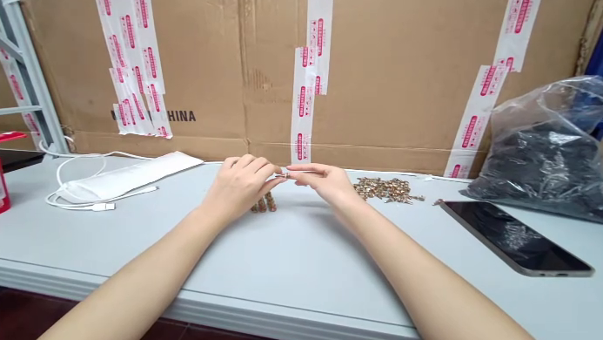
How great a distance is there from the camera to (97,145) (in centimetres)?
67.6

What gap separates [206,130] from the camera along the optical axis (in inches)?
24.24

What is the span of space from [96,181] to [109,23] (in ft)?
1.407

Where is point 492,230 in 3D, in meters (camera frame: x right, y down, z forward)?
(0.334, 0.135, 0.535)

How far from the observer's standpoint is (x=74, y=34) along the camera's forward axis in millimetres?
507

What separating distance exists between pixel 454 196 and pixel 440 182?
0.062 meters

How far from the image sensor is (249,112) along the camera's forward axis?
0.575 m

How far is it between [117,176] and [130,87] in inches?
10.71

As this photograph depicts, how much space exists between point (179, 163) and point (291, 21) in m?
0.446

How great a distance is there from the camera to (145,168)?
550 millimetres

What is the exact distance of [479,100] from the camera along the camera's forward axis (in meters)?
0.508

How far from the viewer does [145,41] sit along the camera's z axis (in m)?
0.502

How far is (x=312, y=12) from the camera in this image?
44.4 centimetres

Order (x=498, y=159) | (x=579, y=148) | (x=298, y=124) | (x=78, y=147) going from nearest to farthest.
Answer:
(x=579, y=148), (x=498, y=159), (x=298, y=124), (x=78, y=147)

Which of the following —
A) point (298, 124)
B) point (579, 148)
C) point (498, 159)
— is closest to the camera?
point (579, 148)

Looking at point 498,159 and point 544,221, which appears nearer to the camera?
point 544,221

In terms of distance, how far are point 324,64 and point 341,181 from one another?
31.8 centimetres

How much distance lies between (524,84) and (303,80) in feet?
1.276

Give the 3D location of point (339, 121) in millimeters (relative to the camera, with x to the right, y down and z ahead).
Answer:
(77, -135, 557)

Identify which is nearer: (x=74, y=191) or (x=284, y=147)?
(x=74, y=191)

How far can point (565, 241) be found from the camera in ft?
1.232

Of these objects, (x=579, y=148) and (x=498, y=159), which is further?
(x=498, y=159)

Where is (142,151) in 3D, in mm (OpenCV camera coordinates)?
(-412, -64, 670)
